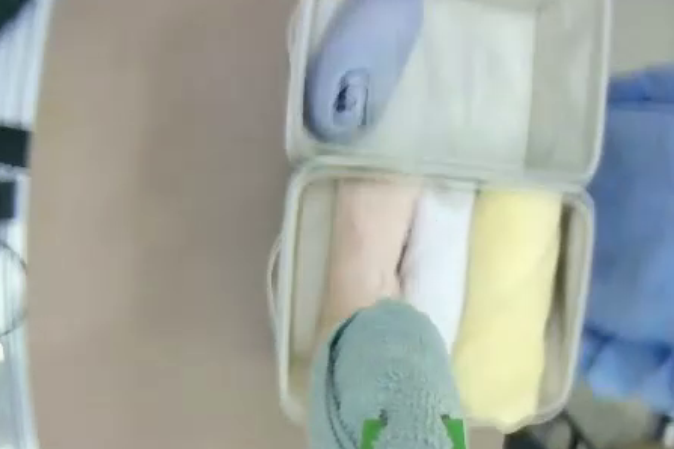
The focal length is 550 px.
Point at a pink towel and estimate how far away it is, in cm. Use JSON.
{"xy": [355, 271], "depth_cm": 51.5}
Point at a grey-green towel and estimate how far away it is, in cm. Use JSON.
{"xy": [383, 384], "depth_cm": 16.1}
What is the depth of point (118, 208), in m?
0.523
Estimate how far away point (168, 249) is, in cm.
54.6
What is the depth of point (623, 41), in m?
1.487
